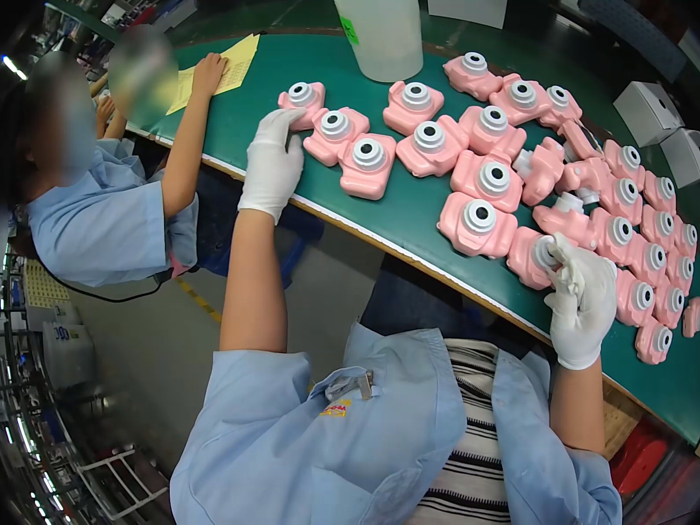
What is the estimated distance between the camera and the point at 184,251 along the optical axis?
22.63 inches

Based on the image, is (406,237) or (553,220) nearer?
(553,220)

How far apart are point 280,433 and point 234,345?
166 mm

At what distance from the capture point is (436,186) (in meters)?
0.294

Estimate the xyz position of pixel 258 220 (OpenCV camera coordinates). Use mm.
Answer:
(-107, -50, 301)

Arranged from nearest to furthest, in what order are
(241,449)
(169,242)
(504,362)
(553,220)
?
(241,449) < (553,220) < (504,362) < (169,242)

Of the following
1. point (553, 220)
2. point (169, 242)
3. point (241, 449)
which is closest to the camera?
point (241, 449)

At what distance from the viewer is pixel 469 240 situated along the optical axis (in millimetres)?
248

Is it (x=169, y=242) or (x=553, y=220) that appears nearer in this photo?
(x=553, y=220)

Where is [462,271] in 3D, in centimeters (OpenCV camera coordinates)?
(12.5, 1.0, 28.2)

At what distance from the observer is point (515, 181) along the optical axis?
25.1 centimetres

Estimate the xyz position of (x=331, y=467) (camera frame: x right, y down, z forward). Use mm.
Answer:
(-14, 142, 147)

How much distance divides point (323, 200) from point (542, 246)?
25.8 centimetres

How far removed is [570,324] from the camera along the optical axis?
0.171 meters

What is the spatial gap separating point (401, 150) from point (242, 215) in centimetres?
20.3

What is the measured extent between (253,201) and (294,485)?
289 mm

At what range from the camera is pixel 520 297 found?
258 millimetres

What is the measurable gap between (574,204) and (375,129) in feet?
0.834

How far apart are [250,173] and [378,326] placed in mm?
328

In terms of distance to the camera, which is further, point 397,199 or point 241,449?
point 397,199

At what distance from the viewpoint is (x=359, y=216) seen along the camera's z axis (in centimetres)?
31.7

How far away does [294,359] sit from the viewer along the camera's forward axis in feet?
0.964

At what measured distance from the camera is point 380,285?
20.01 inches
